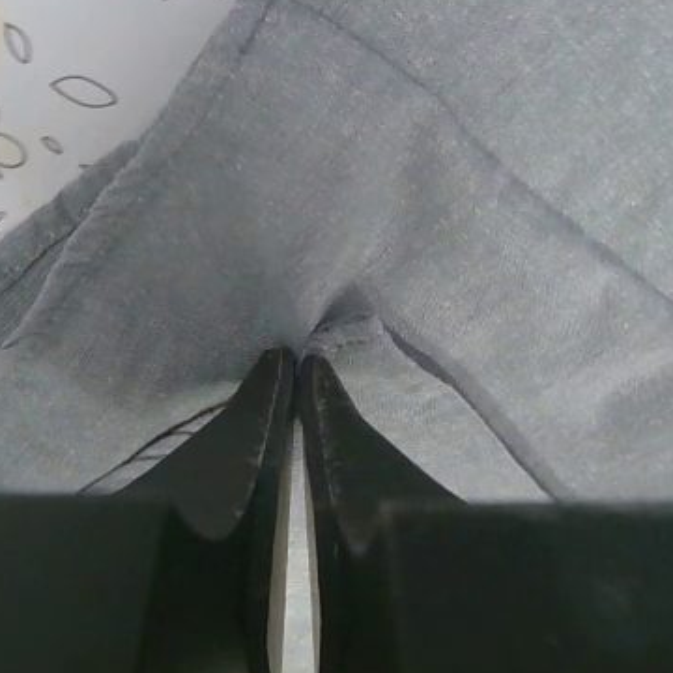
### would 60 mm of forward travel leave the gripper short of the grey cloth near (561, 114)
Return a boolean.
False

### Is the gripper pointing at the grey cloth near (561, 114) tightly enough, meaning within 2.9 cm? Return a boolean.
False

